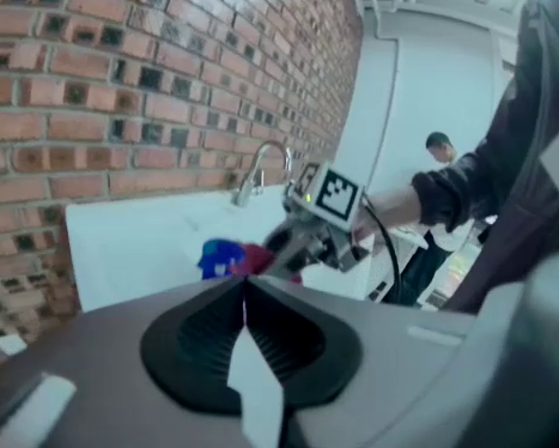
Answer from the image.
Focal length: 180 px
Estimate depth: the spot at (190, 47).
Answer: Approx. 25.6 centimeters.
Which is at a greater distance from the camera, the spot at (301, 146) or the spot at (102, 164)?
Answer: The spot at (301, 146).
Please tell me the depth of the spot at (386, 212) as seen from the camera.
Answer: Approx. 26.0 centimeters.
